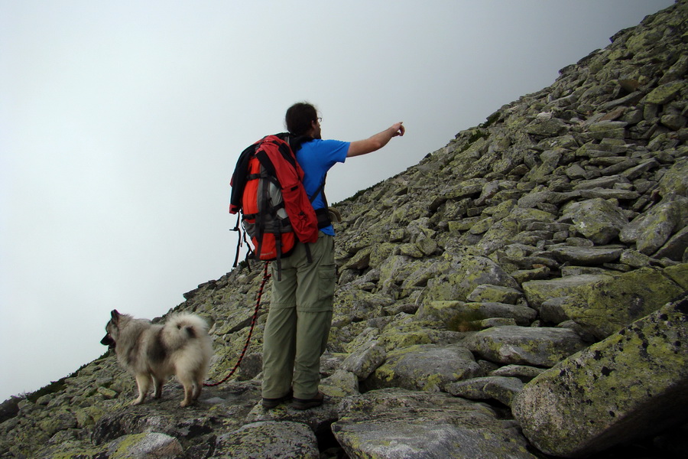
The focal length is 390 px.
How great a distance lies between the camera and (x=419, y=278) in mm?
10797

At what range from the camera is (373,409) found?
13.1 ft

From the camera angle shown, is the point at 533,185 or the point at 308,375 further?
the point at 533,185

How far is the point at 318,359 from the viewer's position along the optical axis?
4.41 m

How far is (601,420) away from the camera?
105 inches

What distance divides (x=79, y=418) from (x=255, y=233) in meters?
9.48

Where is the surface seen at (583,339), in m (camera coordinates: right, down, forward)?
(2.86, 1.31, 4.66)

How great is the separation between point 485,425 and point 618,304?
2.06m

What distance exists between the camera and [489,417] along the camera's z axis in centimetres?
355

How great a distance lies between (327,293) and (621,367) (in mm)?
2675

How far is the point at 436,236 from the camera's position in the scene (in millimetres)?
14391

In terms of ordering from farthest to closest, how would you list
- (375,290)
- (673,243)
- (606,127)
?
(606,127), (375,290), (673,243)

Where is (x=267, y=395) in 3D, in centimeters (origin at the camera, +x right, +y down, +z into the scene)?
(-87, 189, 446)

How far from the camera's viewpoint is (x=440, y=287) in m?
8.34

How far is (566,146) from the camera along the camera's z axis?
49.2 feet

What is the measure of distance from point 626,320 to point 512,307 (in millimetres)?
2403

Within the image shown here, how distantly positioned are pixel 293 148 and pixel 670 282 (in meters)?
4.18

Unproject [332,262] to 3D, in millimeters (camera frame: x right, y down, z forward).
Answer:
(-135, 378, 4445)

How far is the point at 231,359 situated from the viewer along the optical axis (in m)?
9.57

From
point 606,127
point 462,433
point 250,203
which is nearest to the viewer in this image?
point 462,433

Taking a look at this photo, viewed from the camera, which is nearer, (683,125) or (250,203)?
(250,203)

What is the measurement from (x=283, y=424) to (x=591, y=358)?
2.76 metres

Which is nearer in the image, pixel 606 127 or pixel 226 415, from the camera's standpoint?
pixel 226 415
